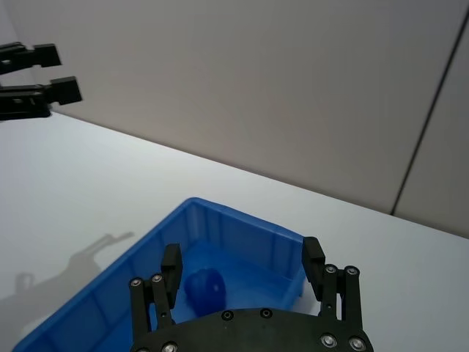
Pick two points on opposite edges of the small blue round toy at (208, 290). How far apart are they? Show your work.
Actual size ≈ 4.1 cm
Edge pixels: (187, 296), (224, 286)
Size in pixels = √((224 − 187)² + (296 − 286)²) = 38 px
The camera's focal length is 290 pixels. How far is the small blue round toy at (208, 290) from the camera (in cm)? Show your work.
Depth = focal length × actual size ÷ size in pixels = 290 × 4.1 ÷ 38 = 31.3 cm
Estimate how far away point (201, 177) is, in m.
0.542
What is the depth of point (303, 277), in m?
0.282
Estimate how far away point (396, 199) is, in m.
0.441
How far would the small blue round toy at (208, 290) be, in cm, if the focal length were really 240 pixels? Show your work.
Depth = focal length × actual size ÷ size in pixels = 240 × 4.1 ÷ 38 = 25.9 cm
